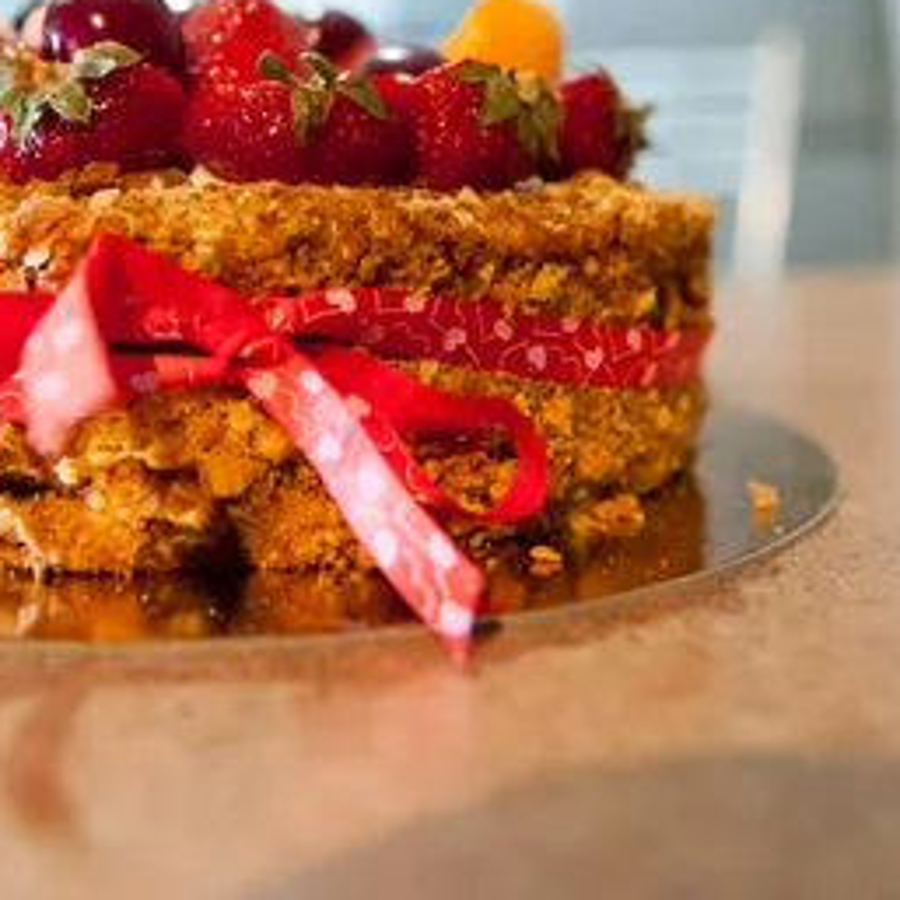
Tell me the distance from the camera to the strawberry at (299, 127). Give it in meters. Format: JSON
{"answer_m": 0.356}
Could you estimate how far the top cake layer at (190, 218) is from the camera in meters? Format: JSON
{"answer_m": 0.339}
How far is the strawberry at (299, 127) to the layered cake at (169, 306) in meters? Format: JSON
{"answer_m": 0.042}
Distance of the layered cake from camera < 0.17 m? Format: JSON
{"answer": false}
